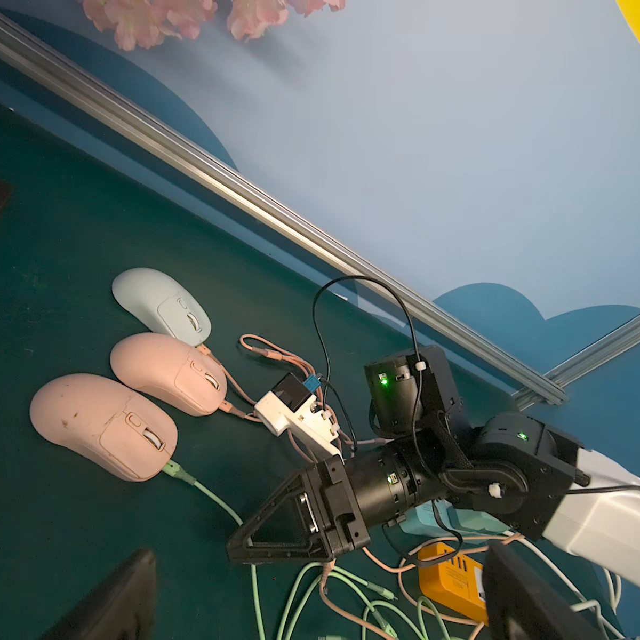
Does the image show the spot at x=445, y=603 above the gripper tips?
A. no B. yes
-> A
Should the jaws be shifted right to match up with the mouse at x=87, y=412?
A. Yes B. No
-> B
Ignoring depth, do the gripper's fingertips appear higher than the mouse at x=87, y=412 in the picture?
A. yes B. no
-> B
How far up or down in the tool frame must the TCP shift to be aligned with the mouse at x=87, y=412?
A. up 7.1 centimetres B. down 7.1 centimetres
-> B
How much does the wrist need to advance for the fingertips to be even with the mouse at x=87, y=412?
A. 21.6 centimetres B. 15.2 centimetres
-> B
